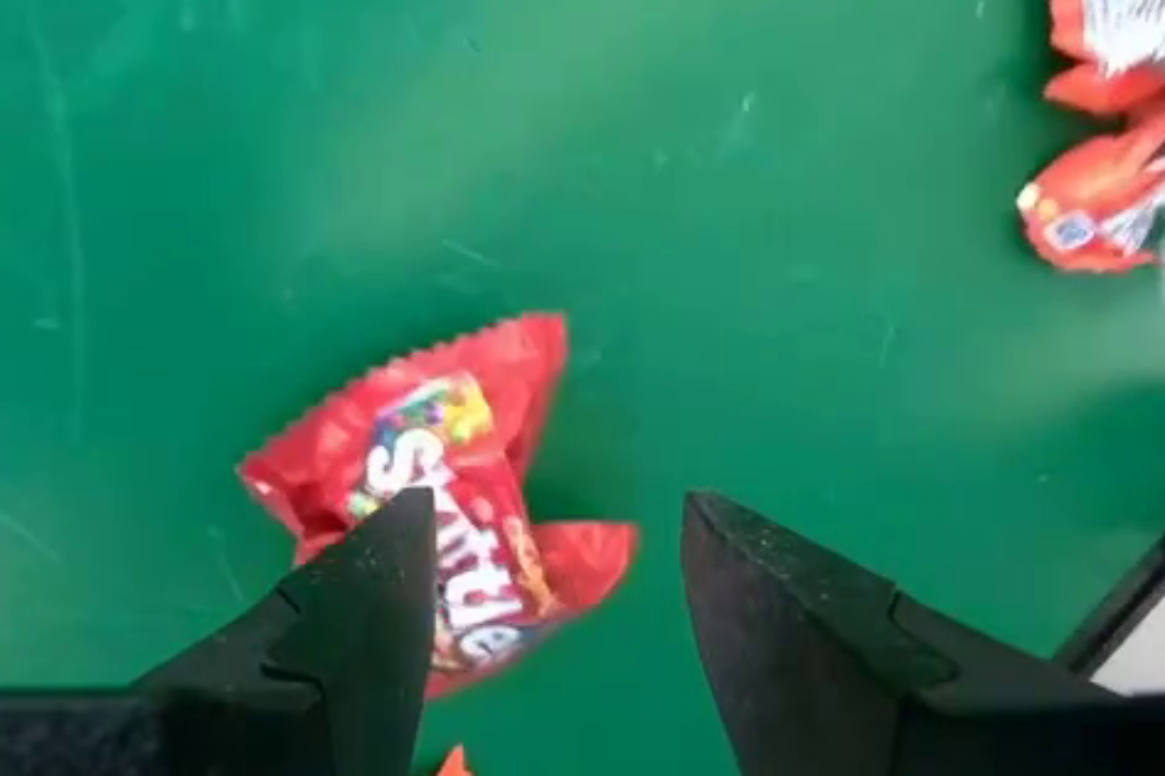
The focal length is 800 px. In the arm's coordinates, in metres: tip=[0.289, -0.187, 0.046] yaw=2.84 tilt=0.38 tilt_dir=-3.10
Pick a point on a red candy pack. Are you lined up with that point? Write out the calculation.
Red candy pack: pixel (429, 424)
Going straight down, the gripper lands at: (505, 475)
Gap right in the picture ≈ -0.011 m
Gap up in the picture ≈ 0.008 m
Picture right, in the arm's axes = (cos(yaw), sin(yaw)) = (cos(2.84), sin(2.84)) = (-0.955, 0.297)
Picture up, in the arm's axes = (-sin(yaw), cos(yaw)) = (-0.297, -0.955)
Move = gap right · picture right + gap up · picture up = -0.011 · (-0.955, 0.297) + 0.008 · (-0.297, -0.955) = (0.008, -0.011) m
New position = tip + move = (0.289, -0.187) + (0.008, -0.011) = (0.297, -0.198) m
Distance to move = √(0.008² + (-0.011)²) = 0.014 m
Lined up (within 0.02 m)? 0.014 < 0.02, so yes
